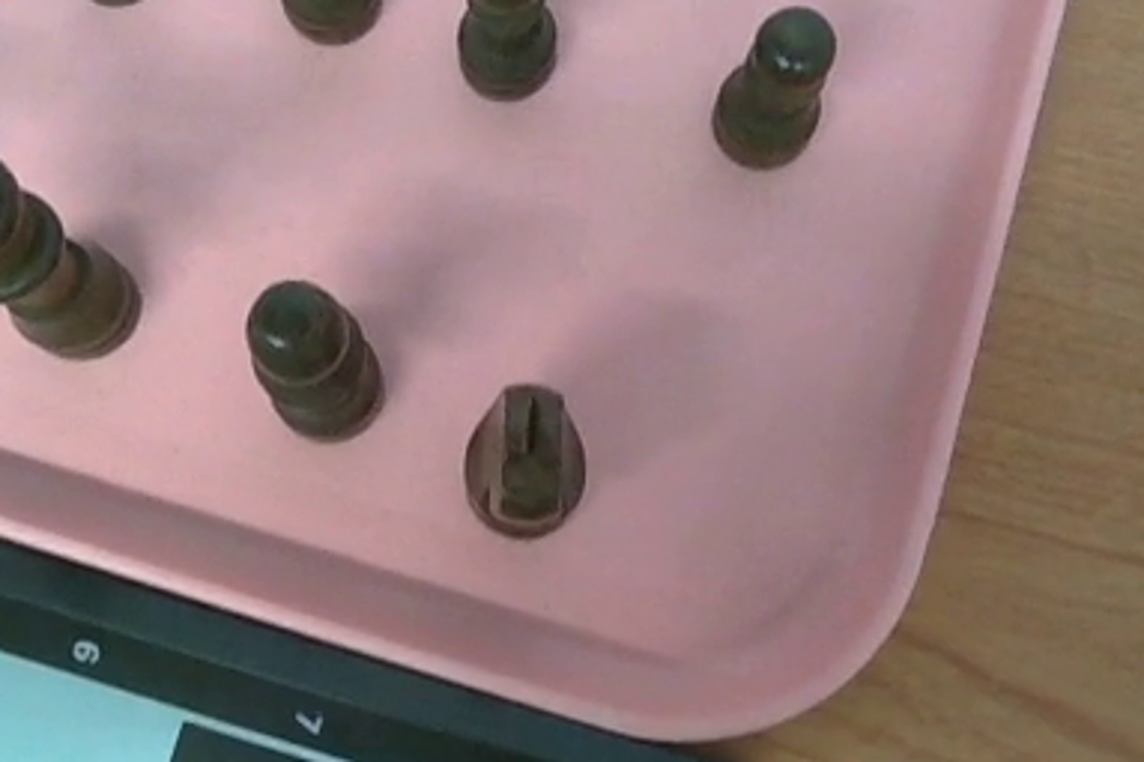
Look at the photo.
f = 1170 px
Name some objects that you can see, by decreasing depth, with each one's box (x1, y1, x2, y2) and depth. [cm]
1. brown chess pawn: [711, 6, 836, 170], 16.3 cm
2. brown chess pawn: [245, 281, 385, 442], 14.1 cm

